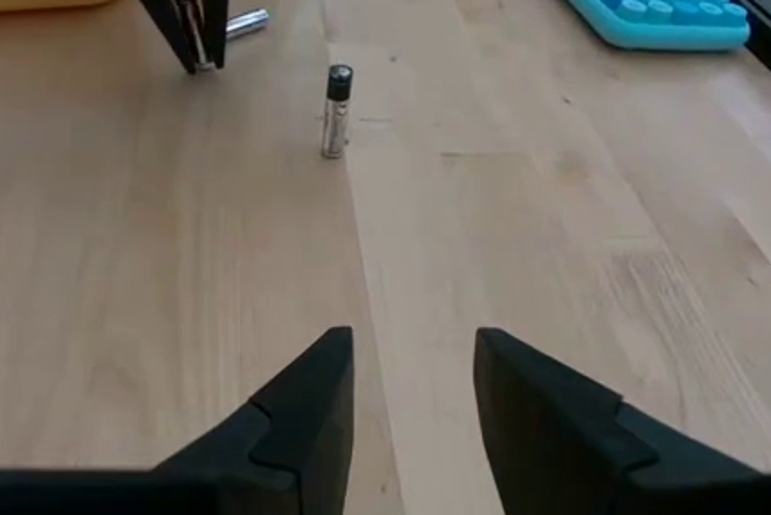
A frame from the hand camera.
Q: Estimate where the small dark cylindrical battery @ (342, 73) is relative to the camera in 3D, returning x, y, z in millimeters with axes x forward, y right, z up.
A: [243, -8, 72]
